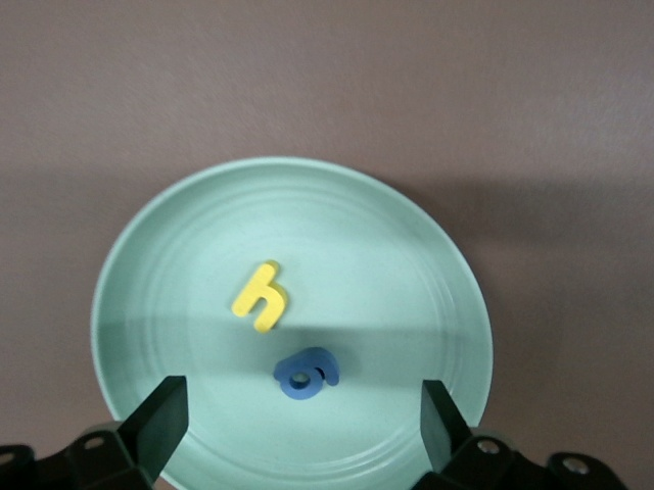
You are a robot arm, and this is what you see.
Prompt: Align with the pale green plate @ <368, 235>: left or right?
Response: Pretty sure it's right.

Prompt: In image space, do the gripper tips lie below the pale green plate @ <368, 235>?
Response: Yes.

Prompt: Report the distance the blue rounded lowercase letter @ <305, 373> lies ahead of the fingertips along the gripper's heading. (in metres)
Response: 0.053 metres in the pointing direction.

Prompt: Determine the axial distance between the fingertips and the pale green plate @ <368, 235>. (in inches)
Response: Estimated 1.6 inches.

